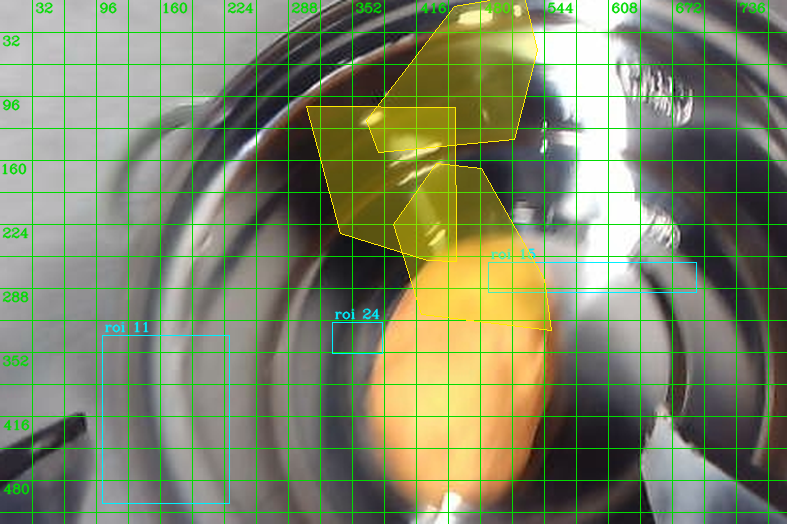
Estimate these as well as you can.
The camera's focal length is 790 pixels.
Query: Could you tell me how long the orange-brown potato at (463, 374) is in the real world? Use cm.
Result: Roughly 9 cm.
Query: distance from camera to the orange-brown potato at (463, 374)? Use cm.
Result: Roughly 25 cm.
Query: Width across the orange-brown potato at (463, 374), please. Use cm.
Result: Roughly 6 cm.
